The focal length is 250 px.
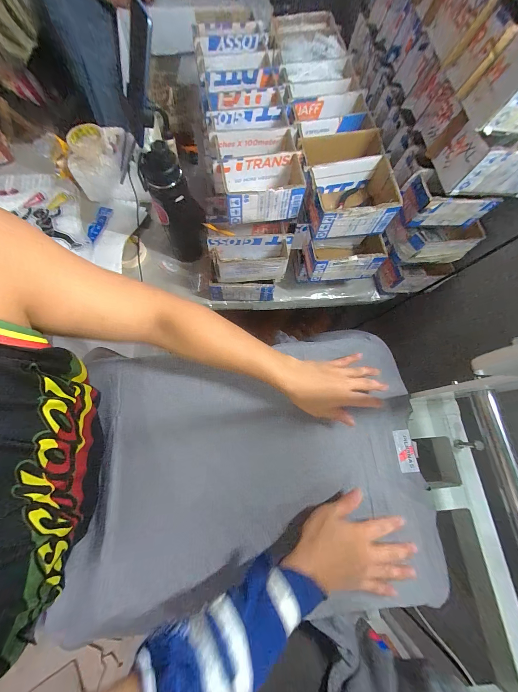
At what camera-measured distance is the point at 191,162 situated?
2.733ft

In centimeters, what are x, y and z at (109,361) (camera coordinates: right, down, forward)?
(-28.6, 3.0, 45.8)

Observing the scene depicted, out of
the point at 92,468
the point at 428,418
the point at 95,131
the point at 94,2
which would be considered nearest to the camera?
the point at 92,468

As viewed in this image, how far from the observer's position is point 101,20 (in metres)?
0.884

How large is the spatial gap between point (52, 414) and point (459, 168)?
0.678 meters

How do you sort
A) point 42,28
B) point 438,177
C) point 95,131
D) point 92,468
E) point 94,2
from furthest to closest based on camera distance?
point 42,28
point 94,2
point 95,131
point 438,177
point 92,468

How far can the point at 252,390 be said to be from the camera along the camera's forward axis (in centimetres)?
44.1

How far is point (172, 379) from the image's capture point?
17.39 inches

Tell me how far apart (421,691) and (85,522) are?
0.568 m

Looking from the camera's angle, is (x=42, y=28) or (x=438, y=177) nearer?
(x=438, y=177)

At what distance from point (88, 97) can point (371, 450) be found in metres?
1.934

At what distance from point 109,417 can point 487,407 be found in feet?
2.380

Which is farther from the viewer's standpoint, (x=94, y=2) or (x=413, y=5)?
(x=94, y=2)

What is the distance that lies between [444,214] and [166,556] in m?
0.780

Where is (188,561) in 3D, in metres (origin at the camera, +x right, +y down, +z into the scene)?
(-0.108, 0.325, 0.366)

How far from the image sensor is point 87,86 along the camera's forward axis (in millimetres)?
1181

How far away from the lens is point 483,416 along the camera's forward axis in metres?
0.528

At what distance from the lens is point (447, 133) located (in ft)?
1.450

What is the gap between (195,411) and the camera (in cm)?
43.1

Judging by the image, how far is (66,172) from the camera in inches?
28.11

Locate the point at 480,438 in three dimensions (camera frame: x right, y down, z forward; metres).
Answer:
(0.442, 0.187, 0.520)

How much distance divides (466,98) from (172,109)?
70.7 centimetres

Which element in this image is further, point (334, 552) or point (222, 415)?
point (222, 415)
